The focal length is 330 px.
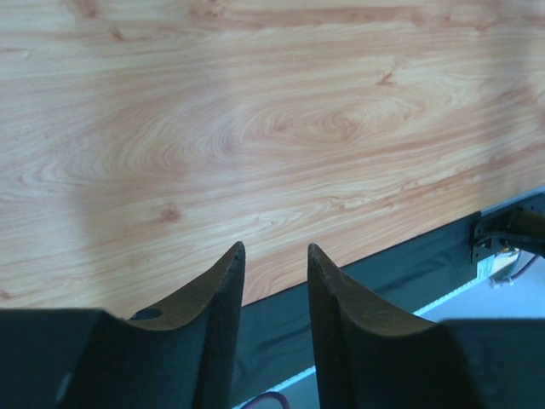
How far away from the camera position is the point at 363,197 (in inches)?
15.03

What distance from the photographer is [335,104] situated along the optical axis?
33.2cm

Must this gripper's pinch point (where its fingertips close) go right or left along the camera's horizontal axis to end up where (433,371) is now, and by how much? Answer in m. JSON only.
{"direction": "right", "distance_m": 0.019}

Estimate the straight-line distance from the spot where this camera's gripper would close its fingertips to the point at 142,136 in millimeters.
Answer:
169

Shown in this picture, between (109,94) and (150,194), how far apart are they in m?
0.081

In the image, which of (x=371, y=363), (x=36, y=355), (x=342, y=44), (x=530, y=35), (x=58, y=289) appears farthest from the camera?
(x=530, y=35)

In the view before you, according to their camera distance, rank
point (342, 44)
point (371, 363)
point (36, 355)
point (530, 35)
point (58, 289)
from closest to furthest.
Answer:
1. point (36, 355)
2. point (371, 363)
3. point (58, 289)
4. point (342, 44)
5. point (530, 35)

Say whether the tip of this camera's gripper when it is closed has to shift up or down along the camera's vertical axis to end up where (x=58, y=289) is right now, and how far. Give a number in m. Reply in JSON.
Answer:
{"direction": "down", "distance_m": 0.044}

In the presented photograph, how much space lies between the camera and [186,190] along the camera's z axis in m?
0.285

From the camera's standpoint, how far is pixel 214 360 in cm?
7.9

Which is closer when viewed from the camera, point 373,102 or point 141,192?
point 141,192

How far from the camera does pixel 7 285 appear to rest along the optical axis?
24.1cm

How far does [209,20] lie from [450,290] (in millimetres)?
490

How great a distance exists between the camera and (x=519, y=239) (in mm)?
496

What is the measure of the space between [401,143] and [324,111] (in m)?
0.117

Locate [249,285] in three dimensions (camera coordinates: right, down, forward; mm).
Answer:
(-29, 80, 340)

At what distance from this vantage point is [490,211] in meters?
0.512

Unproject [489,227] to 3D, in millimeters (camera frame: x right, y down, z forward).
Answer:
(324, 31, 505)

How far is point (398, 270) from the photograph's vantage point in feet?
1.444

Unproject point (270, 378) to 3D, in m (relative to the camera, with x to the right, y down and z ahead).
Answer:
(-0.009, 0.196, 0.378)

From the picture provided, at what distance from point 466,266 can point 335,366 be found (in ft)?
1.687

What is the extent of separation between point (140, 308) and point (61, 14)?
231 millimetres

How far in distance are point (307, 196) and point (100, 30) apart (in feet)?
0.735

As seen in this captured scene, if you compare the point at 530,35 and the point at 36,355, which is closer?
the point at 36,355

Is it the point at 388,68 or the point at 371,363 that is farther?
the point at 388,68

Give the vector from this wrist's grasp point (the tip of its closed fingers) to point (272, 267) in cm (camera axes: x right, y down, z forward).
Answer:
(-0.5, 4.3, 19.8)

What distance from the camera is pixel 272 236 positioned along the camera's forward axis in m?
0.338
